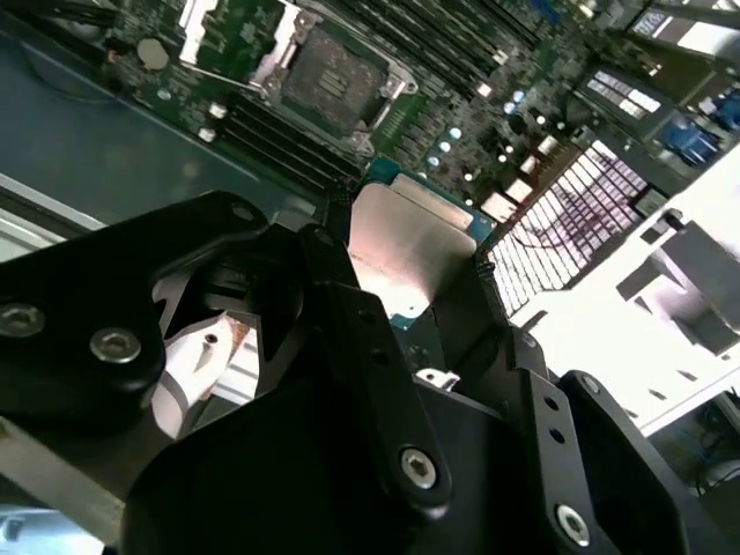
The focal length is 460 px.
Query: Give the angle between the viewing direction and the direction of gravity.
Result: 37 deg.
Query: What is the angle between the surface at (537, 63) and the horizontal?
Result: 3 deg.
